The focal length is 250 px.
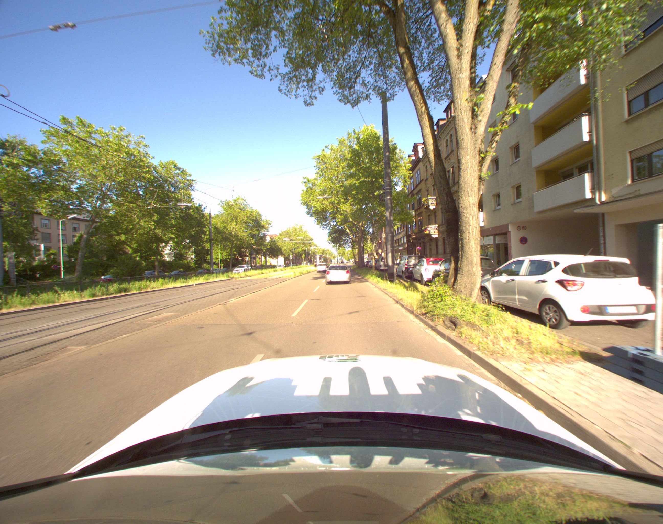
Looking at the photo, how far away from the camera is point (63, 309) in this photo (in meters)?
10.0

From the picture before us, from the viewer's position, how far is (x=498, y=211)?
19627 millimetres

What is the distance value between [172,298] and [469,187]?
13081 millimetres

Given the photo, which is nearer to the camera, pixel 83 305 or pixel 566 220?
pixel 83 305

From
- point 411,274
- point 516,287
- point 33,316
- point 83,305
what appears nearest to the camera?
point 516,287

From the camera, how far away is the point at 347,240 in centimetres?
6211

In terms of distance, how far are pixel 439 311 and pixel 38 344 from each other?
849cm

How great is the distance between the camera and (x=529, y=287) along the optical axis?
5.69 metres

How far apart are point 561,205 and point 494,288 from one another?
11.3 m

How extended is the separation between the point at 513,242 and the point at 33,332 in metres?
24.2

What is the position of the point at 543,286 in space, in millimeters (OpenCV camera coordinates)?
(4437, 551, 5317)

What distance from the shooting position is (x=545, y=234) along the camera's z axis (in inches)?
714

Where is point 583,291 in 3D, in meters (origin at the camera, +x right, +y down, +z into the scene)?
(4.72, 0.57, 4.74)

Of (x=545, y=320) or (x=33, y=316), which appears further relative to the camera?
(x=33, y=316)

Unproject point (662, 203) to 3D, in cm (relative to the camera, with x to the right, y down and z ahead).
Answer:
(1256, -218, 954)

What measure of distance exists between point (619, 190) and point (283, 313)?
15.4 meters

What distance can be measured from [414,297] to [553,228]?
17.2 m

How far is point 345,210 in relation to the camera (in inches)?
1193

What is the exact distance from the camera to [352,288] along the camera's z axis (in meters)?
13.7

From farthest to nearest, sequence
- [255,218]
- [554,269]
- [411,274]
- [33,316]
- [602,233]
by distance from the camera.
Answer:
[255,218]
[411,274]
[602,233]
[33,316]
[554,269]

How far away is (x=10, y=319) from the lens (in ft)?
27.1

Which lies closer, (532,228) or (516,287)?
(516,287)

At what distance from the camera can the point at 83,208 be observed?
2369 centimetres
